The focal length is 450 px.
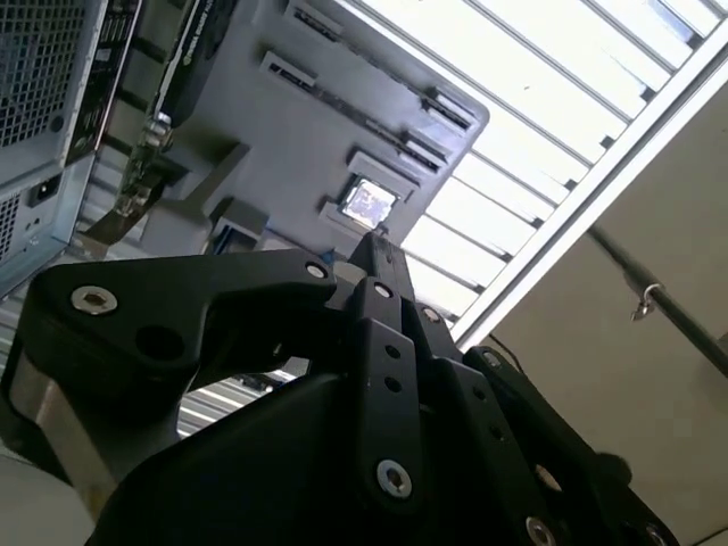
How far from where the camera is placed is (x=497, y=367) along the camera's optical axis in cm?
11.2

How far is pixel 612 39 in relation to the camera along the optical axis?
12.13 inches

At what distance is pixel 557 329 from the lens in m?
1.470

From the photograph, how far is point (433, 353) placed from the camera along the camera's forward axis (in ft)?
0.348

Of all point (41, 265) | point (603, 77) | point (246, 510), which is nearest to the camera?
point (246, 510)

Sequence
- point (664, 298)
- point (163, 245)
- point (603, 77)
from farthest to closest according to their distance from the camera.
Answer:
1. point (664, 298)
2. point (603, 77)
3. point (163, 245)

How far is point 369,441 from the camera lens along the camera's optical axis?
0.066 m

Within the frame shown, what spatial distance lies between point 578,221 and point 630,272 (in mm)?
224

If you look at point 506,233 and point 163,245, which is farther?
point 506,233

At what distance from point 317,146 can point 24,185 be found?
0.190 meters

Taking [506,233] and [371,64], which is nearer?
[371,64]

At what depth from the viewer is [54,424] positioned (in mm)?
69

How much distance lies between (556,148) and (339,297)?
29.8cm

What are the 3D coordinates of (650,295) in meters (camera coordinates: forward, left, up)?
(0.510, -0.328, -0.026)

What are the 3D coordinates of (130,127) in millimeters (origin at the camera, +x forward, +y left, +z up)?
(342, 179, 111)

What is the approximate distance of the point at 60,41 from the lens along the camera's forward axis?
23.3 cm

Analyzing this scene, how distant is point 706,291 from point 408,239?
4.647 ft

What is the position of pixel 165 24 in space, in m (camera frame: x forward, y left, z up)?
(0.305, 0.136, 0.170)

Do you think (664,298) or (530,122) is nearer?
(530,122)

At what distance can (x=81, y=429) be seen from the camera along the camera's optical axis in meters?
0.064

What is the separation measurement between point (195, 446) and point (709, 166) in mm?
1461

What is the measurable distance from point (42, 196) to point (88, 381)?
33.3 centimetres

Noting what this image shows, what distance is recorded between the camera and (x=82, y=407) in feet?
0.218
